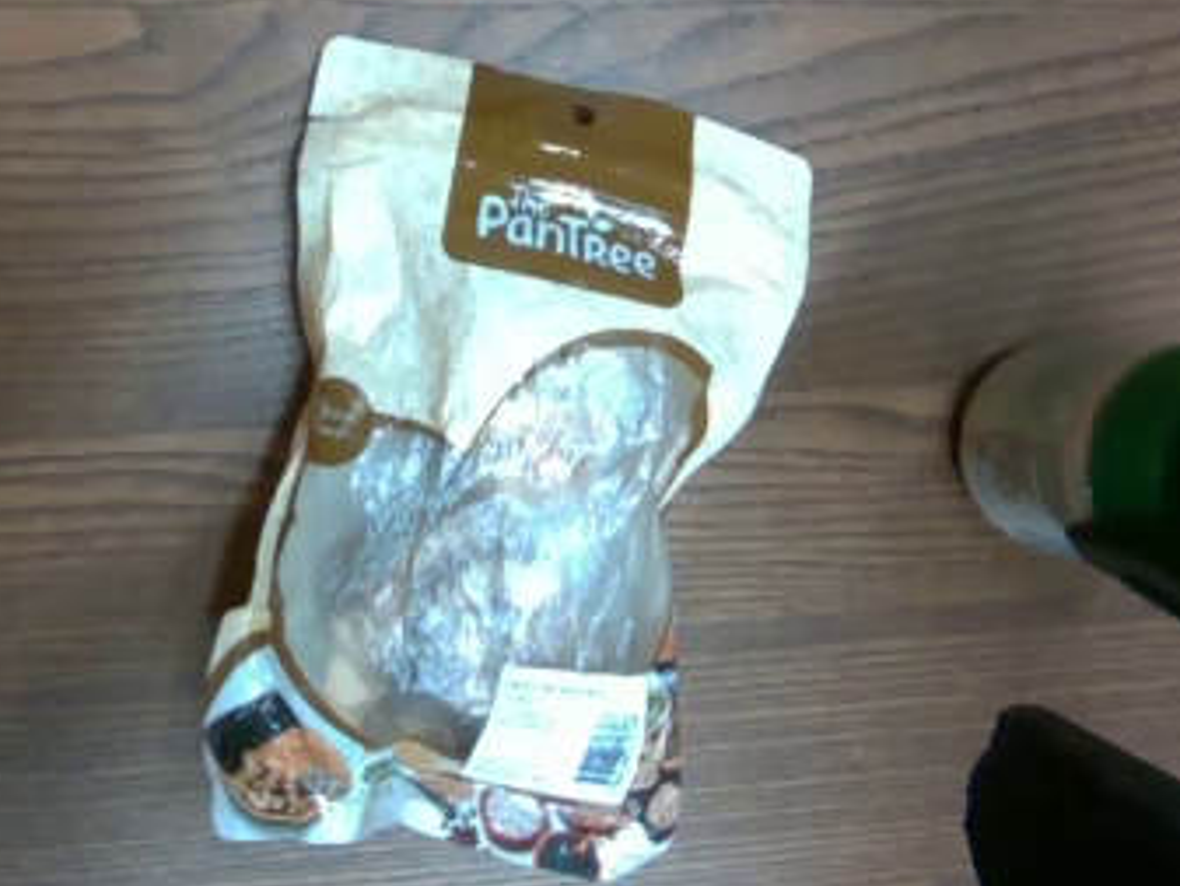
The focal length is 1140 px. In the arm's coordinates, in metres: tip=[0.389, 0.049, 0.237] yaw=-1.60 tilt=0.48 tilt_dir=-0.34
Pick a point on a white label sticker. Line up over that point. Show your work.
White label sticker: at (565, 733)
Spot straight below the gripper: (299, 474)
Gap right in the picture ≈ 0.073 m
Gap up in the picture ≈ -0.072 m
Picture right, in the arm's axes = (cos(yaw), sin(yaw)) = (cos(-1.60), sin(-1.60)) = (-0.029, -1.000)
Picture up, in the arm's axes = (-sin(yaw), cos(yaw)) = (1.000, -0.029)
Move = gap right × picture right + gap up × picture up = 0.073 × (-0.029, -1.000) + (-0.072) × (1.000, -0.029) = (-0.074, -0.071) m
Goal = tip + move = (0.389, 0.049) + (-0.074, -0.071) = (0.315, -0.022) m
Distance to move = √((-0.074)² + (-0.071)²) = 0.103 m
Already lined up (within 0.02 m)? 0.103 ≥ 0.02, so no
